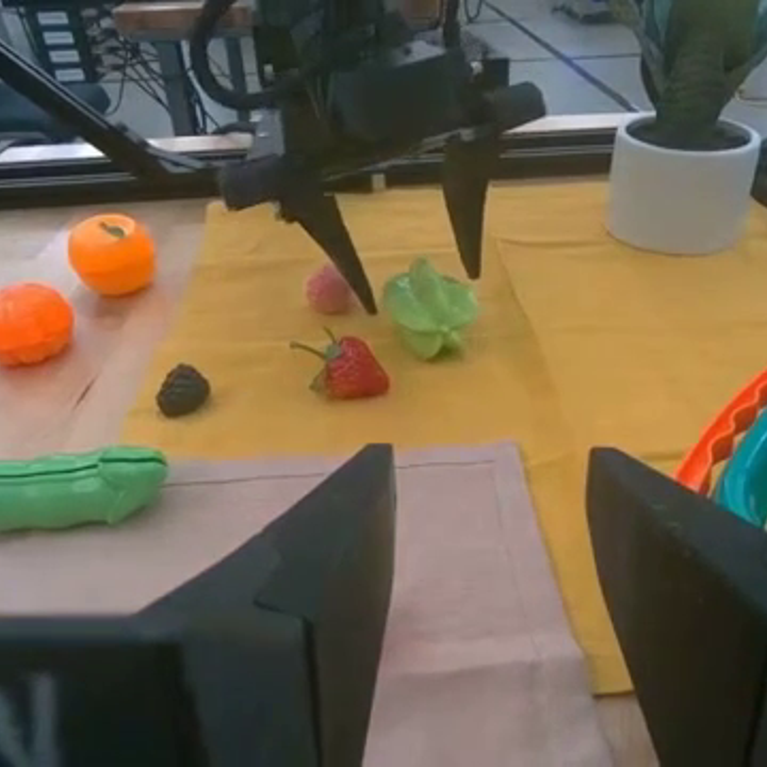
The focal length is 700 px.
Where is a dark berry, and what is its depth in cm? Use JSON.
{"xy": [182, 395], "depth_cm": 35.4}
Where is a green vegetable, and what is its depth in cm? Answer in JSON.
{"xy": [58, 491], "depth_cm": 28.2}
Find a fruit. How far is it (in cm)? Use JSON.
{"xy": [352, 376], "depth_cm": 35.3}
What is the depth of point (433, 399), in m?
0.363
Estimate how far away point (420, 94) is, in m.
0.316
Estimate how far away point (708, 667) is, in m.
0.070
